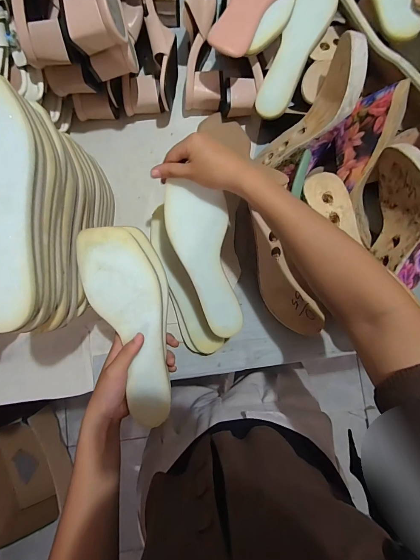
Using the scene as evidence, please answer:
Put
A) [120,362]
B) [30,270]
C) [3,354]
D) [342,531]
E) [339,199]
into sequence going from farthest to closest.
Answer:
[3,354] > [339,199] > [120,362] > [30,270] > [342,531]

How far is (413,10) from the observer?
371 mm

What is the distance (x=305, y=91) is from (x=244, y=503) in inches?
20.10

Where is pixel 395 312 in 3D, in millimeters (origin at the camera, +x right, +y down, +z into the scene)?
(165, 27, 266)

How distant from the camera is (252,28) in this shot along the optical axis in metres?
0.397

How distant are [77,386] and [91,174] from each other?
1.073ft

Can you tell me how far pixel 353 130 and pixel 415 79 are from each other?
0.093 meters

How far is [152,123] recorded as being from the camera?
49.5 centimetres

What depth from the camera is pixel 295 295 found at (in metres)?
0.475

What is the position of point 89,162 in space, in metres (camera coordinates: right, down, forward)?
(-0.170, -0.168, 0.393)

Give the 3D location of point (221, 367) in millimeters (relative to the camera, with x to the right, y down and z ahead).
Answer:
(18, 137, 485)

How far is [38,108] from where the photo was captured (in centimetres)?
29.8

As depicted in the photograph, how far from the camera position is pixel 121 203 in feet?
1.613

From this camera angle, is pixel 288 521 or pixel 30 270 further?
pixel 30 270

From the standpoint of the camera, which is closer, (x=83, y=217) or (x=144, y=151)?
(x=83, y=217)

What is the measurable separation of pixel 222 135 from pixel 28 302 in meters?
0.388

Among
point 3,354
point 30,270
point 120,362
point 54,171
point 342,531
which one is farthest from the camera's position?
point 3,354

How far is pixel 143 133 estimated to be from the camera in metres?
0.494

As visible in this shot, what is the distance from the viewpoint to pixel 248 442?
350 millimetres

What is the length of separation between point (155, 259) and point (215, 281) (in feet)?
0.281

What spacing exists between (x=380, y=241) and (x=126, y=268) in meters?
0.378

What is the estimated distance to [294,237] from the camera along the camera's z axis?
0.306m

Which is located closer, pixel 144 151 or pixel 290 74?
pixel 290 74
